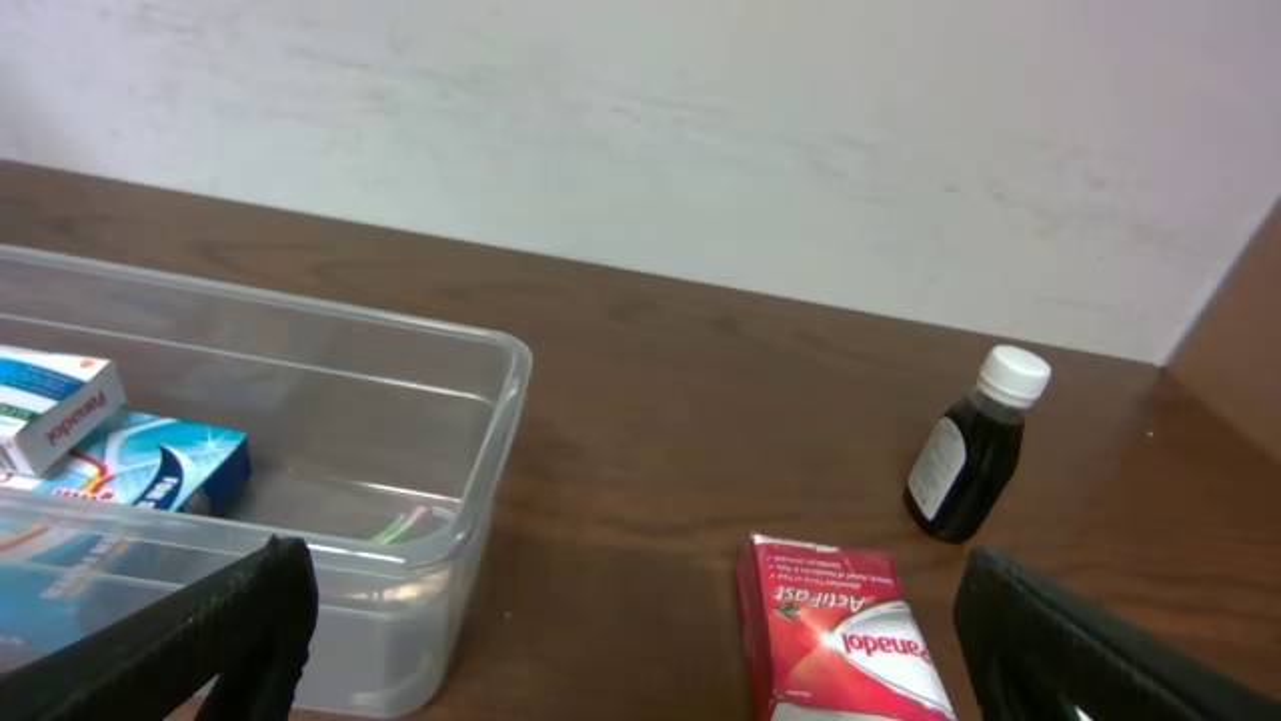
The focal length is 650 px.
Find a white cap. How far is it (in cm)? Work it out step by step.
Pixel: (1015, 371)
Edges: (1001, 401), (1026, 351)
Apparent size = √((1026 − 1001)² + (401 − 351)²) = 56 px
True size ≈ 2.9 cm
Depth = focal length × true size / apparent size = 650 × 2.9 / 56 = 33.7 cm
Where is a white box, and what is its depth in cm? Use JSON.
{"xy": [61, 389], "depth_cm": 26.3}
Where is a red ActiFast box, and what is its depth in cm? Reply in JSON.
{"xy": [837, 657], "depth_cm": 25.0}
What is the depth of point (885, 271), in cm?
60.9
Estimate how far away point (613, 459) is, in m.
0.381
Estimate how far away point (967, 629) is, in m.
0.093
